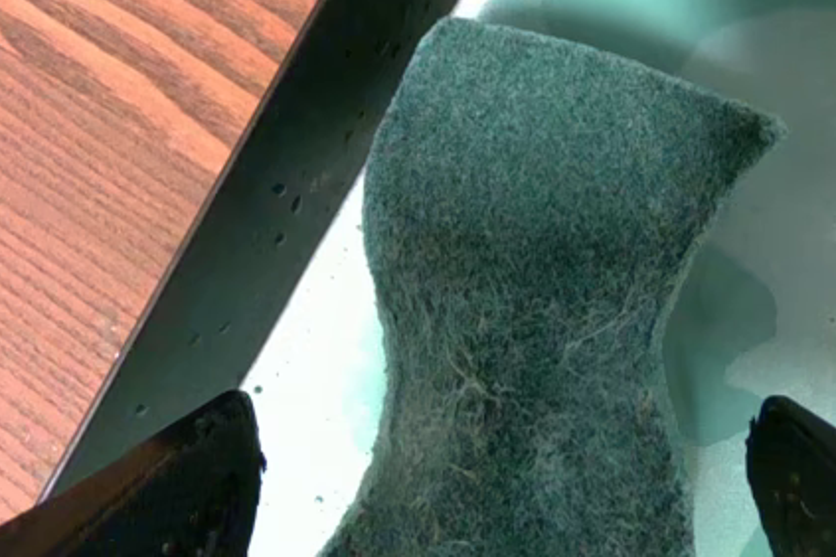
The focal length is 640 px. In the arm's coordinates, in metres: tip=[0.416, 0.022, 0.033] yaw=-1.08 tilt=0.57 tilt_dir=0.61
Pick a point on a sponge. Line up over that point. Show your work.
Sponge: at (560, 160)
Where the gripper would land: (500, 424)
Error right in the picture ≈ 0.009 m
Error up in the picture ≈ 0.040 m
Picture right, in the arm's axes = (cos(yaw), sin(yaw)) = (cos(-1.08), sin(-1.08)) = (0.471, -0.882)
Picture up, in the arm's axes = (-sin(yaw), cos(yaw)) = (0.882, 0.471)
Move = error right × picture right + error up × picture up = 0.009 × (0.471, -0.882) + 0.040 × (0.882, 0.471) = (0.040, 0.011) m
Goal = tip + move = (0.416, 0.022) + (0.040, 0.011) = (0.456, 0.033) m
Length of the move = √(0.040² + 0.011²) = 0.041 m
Already lined up (within 0.02 m)? 0.041 ≥ 0.02, so no
